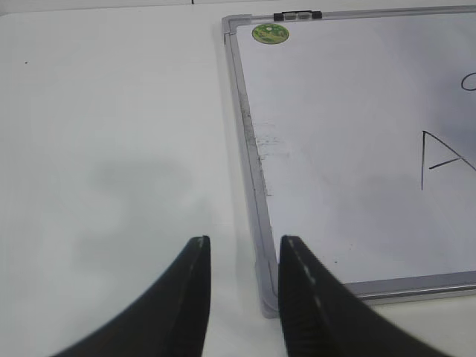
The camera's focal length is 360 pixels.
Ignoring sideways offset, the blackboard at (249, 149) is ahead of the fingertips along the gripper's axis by 0.285 m.
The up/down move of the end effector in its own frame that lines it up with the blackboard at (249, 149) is 0.052 m down.
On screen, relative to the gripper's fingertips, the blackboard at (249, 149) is higher.
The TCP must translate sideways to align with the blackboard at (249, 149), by 0.008 m right.
